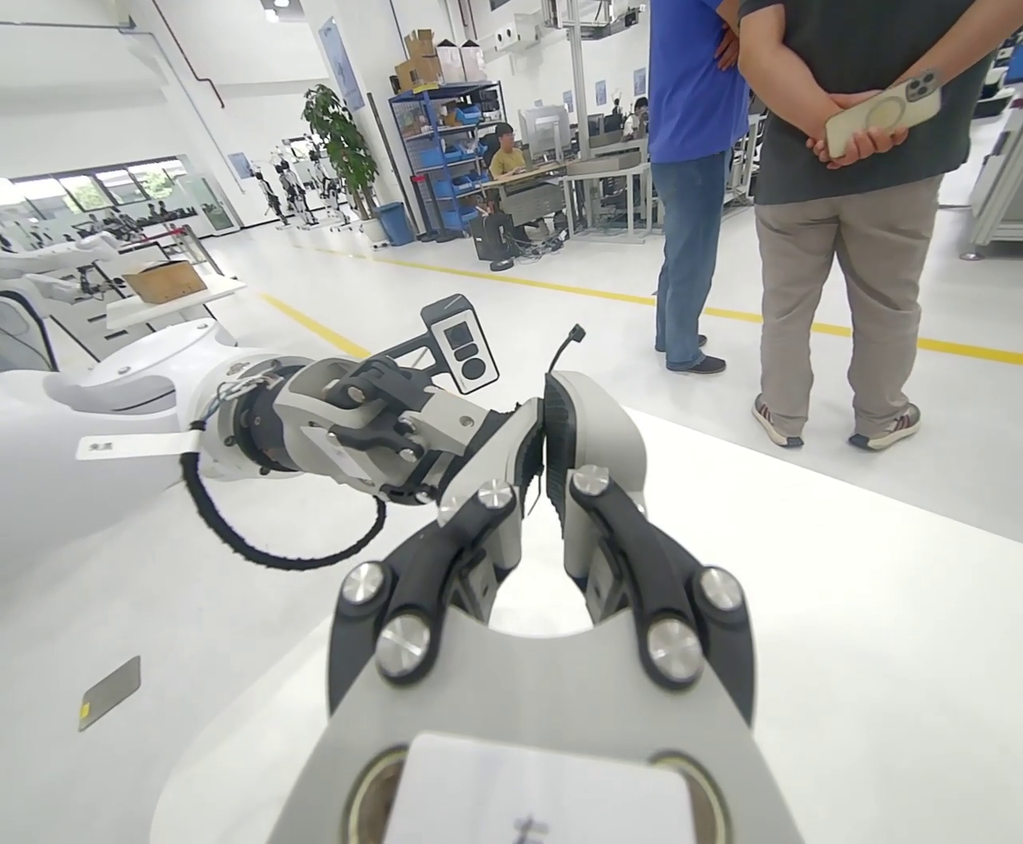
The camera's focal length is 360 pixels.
(1) Test: the plant at (324, 113) width greater than 0.21 m?
A) Yes
B) No
Solution: A
(2) How far off is the plant at (324, 113) from whoever took this picture?
A) 4.31 m
B) 25.42 m
C) 14.07 m
D) 7.79 m
Solution: A
